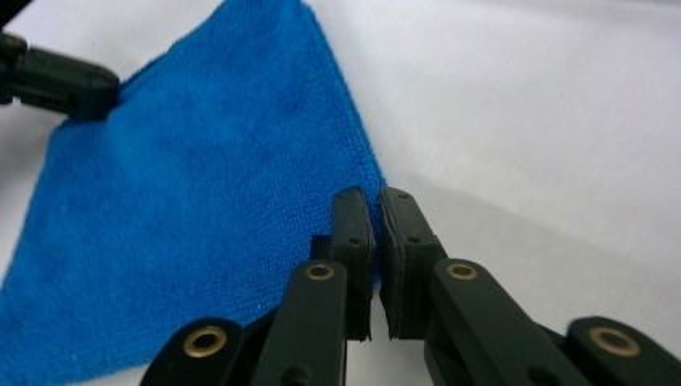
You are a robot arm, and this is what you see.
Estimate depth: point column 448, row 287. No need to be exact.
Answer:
6 cm.
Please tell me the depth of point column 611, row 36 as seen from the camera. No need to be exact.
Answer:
12 cm.
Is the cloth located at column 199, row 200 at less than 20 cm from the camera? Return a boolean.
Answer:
True
